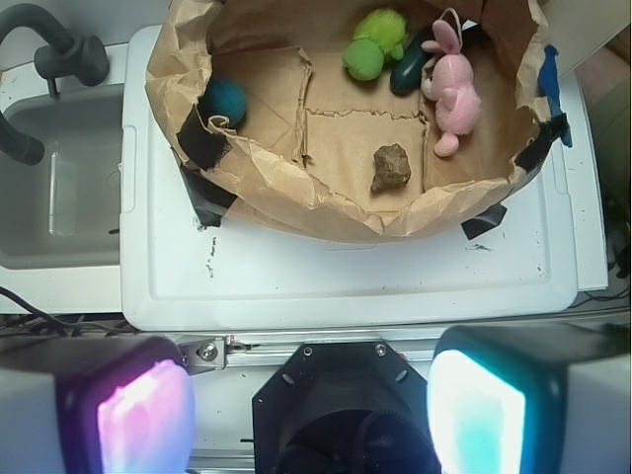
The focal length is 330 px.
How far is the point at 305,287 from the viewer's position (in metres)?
0.281

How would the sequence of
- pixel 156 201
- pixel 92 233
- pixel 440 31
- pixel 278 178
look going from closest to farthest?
1. pixel 278 178
2. pixel 440 31
3. pixel 156 201
4. pixel 92 233

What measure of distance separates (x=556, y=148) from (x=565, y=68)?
0.072 m

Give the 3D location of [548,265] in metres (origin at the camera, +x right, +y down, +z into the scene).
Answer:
(0.220, 0.021, 0.275)

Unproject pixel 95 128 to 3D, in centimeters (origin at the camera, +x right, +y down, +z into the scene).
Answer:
(-24.4, -13.4, 37.2)

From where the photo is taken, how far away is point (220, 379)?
28.9 centimetres

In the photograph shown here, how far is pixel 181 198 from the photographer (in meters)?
0.293

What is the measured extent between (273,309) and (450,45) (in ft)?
0.838

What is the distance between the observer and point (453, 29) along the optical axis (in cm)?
23.3

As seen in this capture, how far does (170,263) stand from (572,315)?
14.44 inches

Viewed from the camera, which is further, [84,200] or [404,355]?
[84,200]

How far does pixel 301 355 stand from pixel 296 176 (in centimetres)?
15.9

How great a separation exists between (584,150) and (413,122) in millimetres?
167

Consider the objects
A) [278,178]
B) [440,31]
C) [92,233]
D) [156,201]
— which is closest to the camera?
[278,178]

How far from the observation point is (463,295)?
275 mm

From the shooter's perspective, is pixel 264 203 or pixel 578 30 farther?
pixel 578 30

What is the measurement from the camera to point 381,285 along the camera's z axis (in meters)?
0.279

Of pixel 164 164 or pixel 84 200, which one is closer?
pixel 164 164

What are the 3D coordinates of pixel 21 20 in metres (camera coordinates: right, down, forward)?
(-0.242, -0.192, 0.242)

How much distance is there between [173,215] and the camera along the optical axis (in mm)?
292

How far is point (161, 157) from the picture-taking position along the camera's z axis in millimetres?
297

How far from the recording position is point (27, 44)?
0.324 meters

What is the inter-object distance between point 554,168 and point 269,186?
0.277 m
